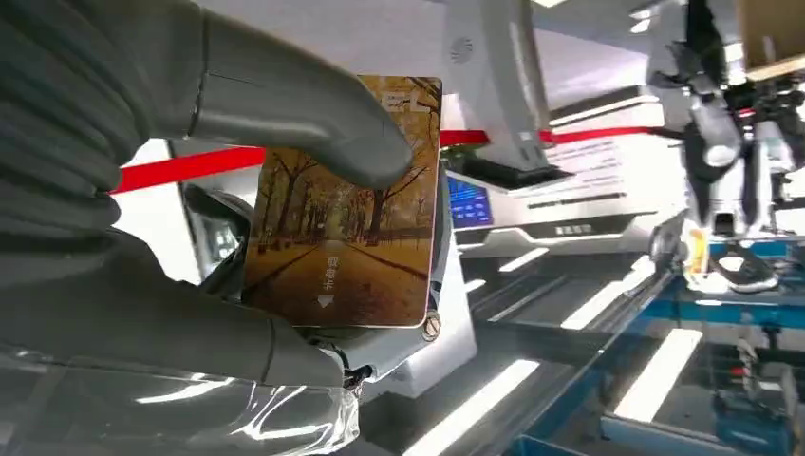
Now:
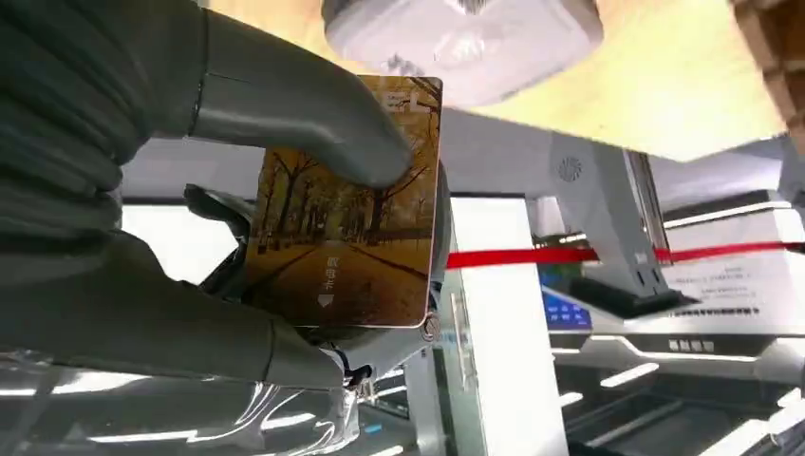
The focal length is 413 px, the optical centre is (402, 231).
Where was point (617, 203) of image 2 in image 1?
[504, 84]
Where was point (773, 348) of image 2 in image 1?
[633, 224]
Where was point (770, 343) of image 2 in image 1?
[631, 221]
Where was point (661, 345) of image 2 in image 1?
[549, 232]
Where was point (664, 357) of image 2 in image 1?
[551, 242]
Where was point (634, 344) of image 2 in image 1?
[528, 233]
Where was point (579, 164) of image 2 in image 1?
[469, 45]
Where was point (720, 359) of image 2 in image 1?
[595, 238]
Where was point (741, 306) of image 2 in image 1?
[612, 191]
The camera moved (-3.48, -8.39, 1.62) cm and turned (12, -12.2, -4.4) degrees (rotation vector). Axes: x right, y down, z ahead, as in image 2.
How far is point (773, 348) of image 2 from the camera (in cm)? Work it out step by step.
Match in image 1: (633, 224)
Lens distortion: small
Corrected for the turn = (633, 224) rotated by (-12, 12.2, 4.4) degrees = (771, 343)
Shift in y = 343 − 348 = -5 px, too small to triangulate
Estimated depth ≈ 572.2 cm
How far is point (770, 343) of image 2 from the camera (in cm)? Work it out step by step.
Match in image 1: (631, 221)
Lens distortion: small
Corrected for the turn = (631, 221) rotated by (-12, 12.2, 4.4) degrees = (768, 339)
Shift in y = 339 − 343 = -4 px, too small to triangulate
Estimated depth ≈ 575.1 cm
